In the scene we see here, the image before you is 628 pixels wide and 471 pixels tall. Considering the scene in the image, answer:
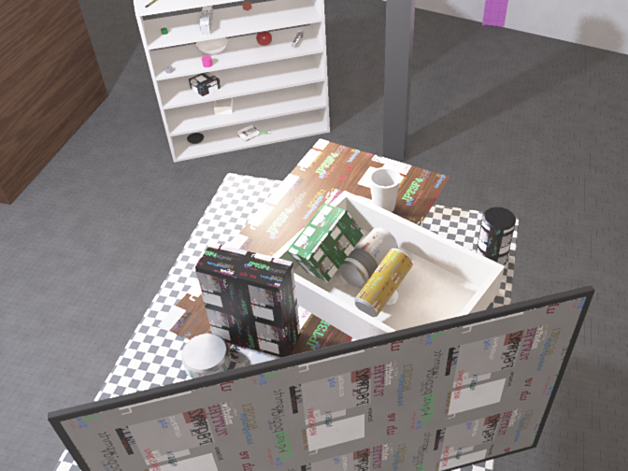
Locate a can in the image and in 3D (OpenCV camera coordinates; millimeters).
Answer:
[367, 257], at (106, 43, 1308)

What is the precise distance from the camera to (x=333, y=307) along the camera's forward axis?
1234 millimetres

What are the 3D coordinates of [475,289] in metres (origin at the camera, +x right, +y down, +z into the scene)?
(0.321, 0.107, 1.316)

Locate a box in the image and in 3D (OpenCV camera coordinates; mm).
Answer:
[325, 241], at (22, 12, 1264)

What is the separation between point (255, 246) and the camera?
1439 millimetres

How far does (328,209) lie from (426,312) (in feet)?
0.91

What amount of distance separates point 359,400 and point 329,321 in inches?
20.35

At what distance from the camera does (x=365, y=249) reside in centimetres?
131.8

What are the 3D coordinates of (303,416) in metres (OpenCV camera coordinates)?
(-0.012, 0.204, 0.752)

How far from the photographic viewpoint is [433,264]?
1368 millimetres

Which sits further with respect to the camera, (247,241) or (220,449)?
(247,241)

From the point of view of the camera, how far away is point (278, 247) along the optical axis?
1.43 metres

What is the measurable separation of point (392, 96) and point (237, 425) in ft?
7.30

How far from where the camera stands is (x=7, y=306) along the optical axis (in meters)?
2.52

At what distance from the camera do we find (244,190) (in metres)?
1.57

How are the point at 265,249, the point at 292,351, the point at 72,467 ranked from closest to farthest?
the point at 72,467 < the point at 292,351 < the point at 265,249

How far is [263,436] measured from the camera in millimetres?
761

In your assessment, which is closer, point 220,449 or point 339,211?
point 220,449

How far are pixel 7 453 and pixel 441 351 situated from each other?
182.4cm
